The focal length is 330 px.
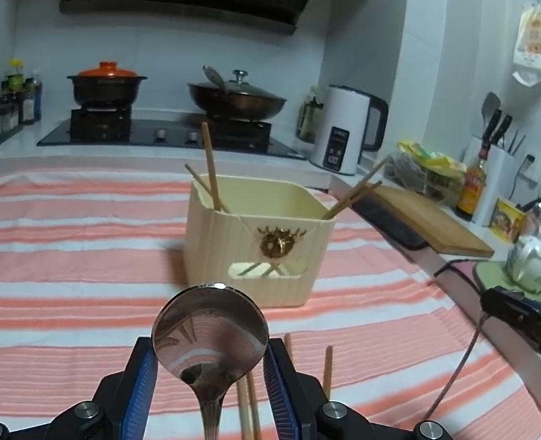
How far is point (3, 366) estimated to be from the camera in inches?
8.31

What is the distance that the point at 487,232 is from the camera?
2.798ft

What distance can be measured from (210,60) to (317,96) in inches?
18.62

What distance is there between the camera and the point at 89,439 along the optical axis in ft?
0.19

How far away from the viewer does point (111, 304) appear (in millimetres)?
335

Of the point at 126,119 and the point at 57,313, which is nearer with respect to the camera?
the point at 57,313

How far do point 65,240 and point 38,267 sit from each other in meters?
0.08

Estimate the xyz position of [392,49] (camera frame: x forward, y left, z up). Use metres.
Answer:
(0.954, -0.428, 0.572)

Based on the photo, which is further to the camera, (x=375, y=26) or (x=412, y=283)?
(x=375, y=26)

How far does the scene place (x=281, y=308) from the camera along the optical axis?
0.41 m

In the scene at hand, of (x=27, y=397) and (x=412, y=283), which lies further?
(x=412, y=283)

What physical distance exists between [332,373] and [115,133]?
85.1 centimetres

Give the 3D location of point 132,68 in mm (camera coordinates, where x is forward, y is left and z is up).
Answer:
(1097, 493, 597)

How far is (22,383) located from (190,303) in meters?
0.24

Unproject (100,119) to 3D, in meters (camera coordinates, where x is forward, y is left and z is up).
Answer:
(0.858, 0.483, 0.313)

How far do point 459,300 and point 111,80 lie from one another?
3.231 feet

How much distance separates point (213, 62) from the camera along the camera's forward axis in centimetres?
120.3

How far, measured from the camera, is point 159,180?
0.69 m

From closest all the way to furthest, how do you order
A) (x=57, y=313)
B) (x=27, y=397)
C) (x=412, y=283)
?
(x=27, y=397) < (x=57, y=313) < (x=412, y=283)

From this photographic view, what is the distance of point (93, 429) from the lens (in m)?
0.06

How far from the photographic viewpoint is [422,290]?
1.713 feet

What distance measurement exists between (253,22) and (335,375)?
4.258 feet

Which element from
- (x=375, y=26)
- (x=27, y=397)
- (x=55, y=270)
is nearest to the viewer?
(x=27, y=397)
